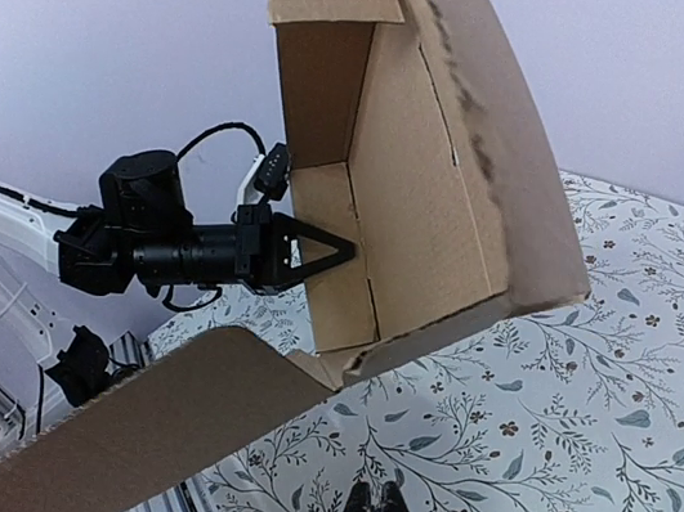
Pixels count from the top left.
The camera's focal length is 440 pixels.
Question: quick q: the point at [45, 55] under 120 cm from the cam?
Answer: yep

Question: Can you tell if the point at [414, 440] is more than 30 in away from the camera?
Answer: nope

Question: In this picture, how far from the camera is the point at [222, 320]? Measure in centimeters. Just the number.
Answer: 68.2

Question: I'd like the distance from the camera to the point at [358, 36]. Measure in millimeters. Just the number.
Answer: 242

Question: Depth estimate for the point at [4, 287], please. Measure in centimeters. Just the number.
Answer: 43.0

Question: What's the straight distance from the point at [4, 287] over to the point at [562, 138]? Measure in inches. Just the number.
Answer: 32.7

